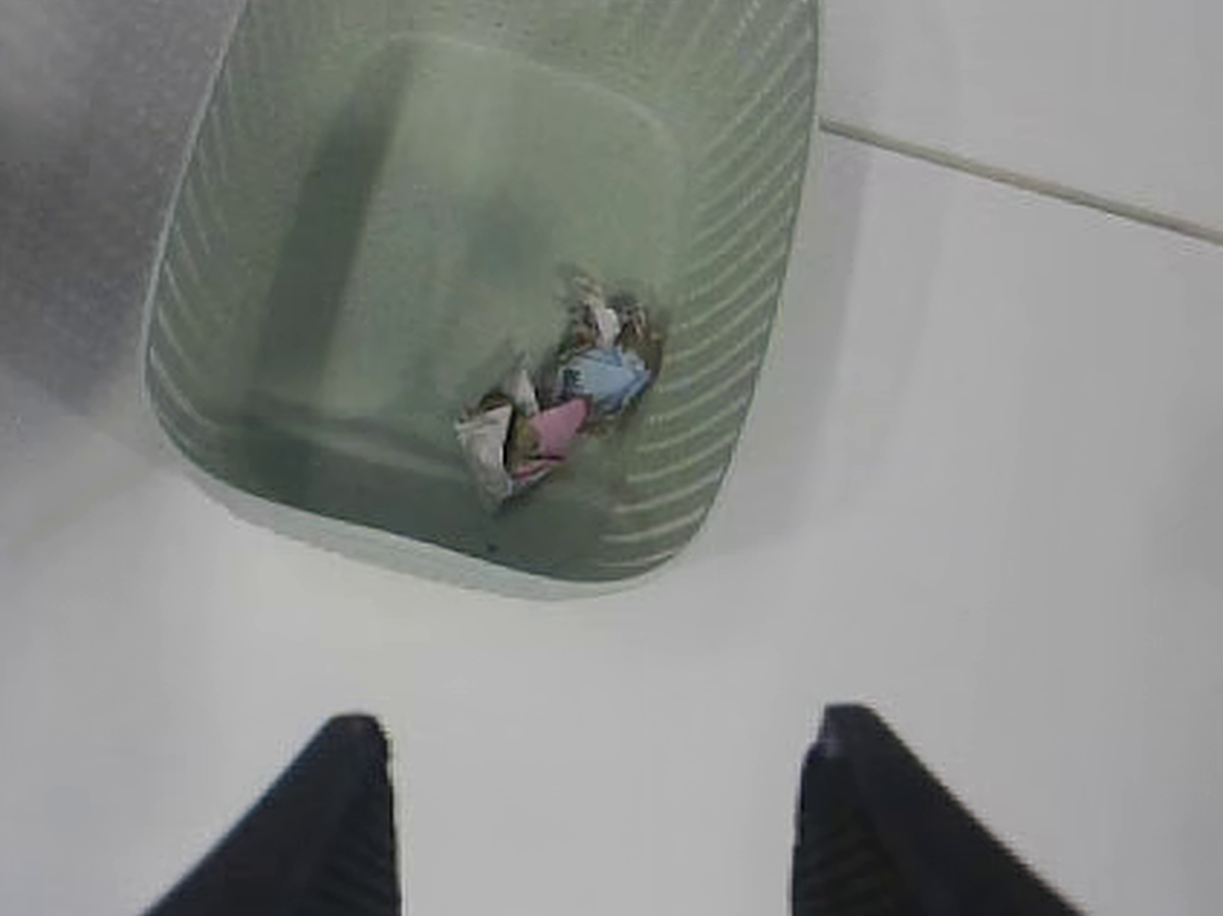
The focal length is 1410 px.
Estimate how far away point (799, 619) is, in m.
0.451
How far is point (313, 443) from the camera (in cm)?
43.2
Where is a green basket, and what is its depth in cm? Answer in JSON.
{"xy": [504, 73], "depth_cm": 47.9}
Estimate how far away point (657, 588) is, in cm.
44.4
